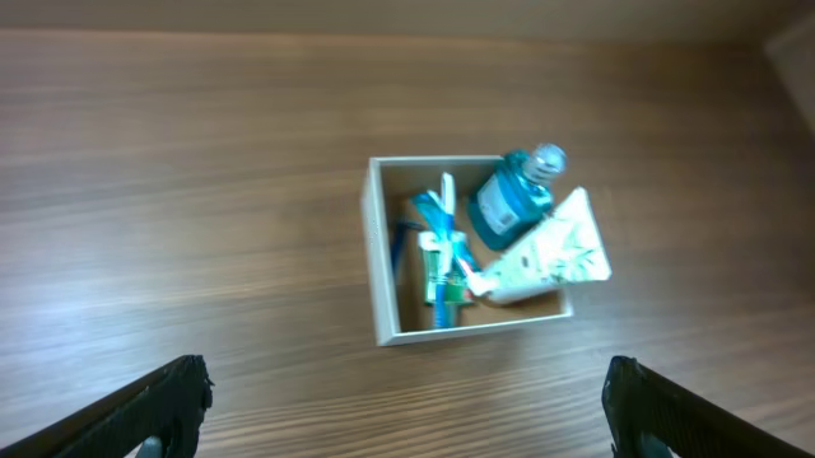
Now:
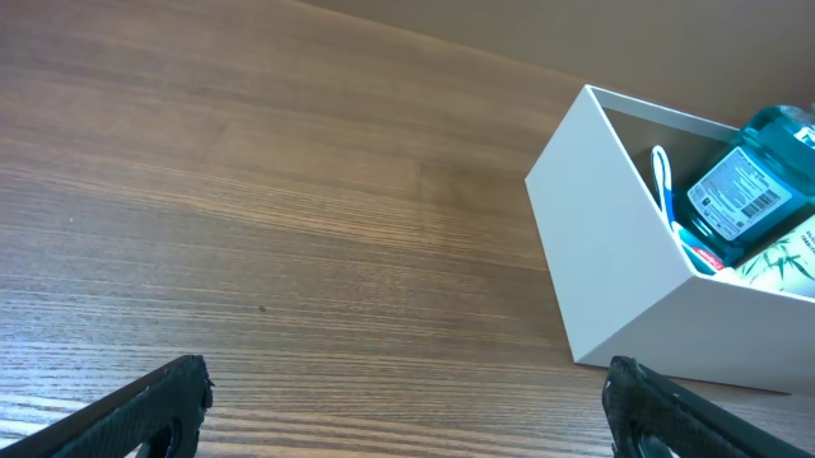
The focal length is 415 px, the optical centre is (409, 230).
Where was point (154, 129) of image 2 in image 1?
[83, 245]
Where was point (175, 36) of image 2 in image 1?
[61, 135]
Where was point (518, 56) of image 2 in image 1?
[375, 30]
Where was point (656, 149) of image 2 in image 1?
[443, 175]
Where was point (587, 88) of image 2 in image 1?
[373, 164]
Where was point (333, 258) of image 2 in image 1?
[225, 316]
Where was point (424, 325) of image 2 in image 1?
[286, 345]
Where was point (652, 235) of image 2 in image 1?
[387, 303]
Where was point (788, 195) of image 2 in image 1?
[516, 216]
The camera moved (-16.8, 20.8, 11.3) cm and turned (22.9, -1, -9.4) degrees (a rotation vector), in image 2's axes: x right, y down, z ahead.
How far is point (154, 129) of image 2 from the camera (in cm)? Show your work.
Same point in image 1: (83, 245)
Lens distortion: small
With the camera's turn undone = (83, 245) rotated by (-22.9, 1, 9.4) degrees = (60, 361)
Disparity in y = 361 − 129 = 232 px
Pixels from centre = 361 − 230 = 131 px
Depth = (focal length × move down − pixels from centre × move ahead) ÷ disparity = (415 × 20.8 − 131 × 11.3) ÷ 232 = (8632 − 1480.3) ÷ 232 = 7151.7 ÷ 232 = 30.8 cm
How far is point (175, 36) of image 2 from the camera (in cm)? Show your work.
Same point in image 1: (61, 135)
Lens distortion: small
With the camera's turn undone = (61, 135) rotated by (-22.9, 1, 9.4) degrees = (91, 250)
Disparity in y = 250 − 36 = 214 px
Pixels from centre = 250 − 230 = 20 px
Depth = (focal length × move down − pixels from centre × move ahead) ÷ disparity = (415 × 20.8 − 20 × 11.3) ÷ 214 = (8632 − 226) ÷ 214 = 8406 ÷ 214 = 39.3 cm
